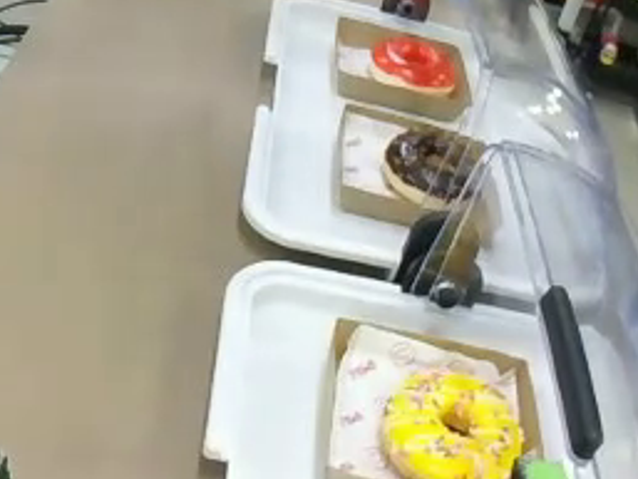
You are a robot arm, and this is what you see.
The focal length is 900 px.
point column 256, row 207 range from camera ... 69.9 centimeters
front-most of point column 63, row 88, point column 75, row 326 ... point column 75, row 326
straight-line distance point column 63, row 88 to point column 75, row 326 ... 30.5 centimeters
